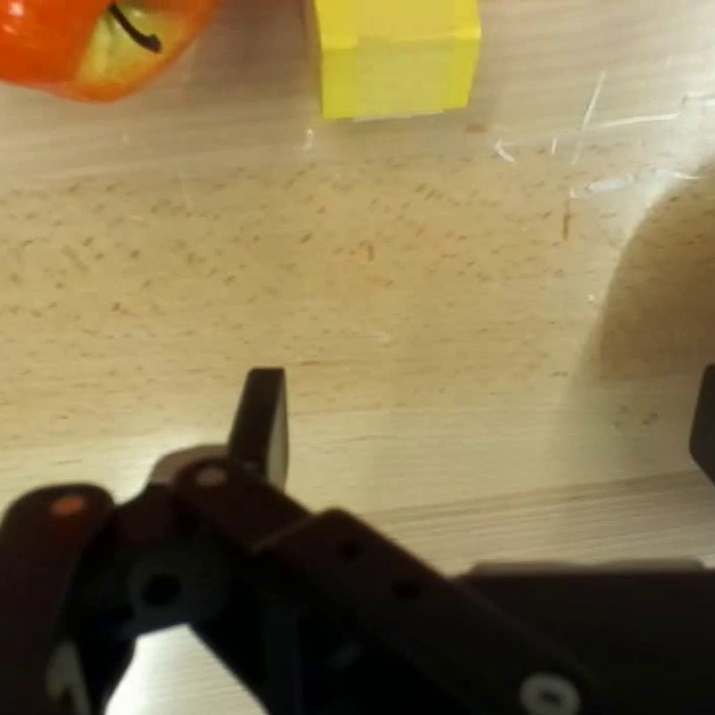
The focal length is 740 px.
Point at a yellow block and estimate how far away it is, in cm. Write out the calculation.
Pixel: (398, 44)
Edges: (320, 59), (476, 59)
Size in the image = 476 - 320 = 156 px
Real size ~ 4.0 cm
Depth = focal length * real size / size in the image = 740 * 4.0 / 156 = 19.0 cm
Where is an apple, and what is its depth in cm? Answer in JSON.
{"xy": [83, 49], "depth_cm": 15.7}
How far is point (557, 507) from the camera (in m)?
0.293
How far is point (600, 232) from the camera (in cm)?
25.2
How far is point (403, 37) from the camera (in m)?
0.179
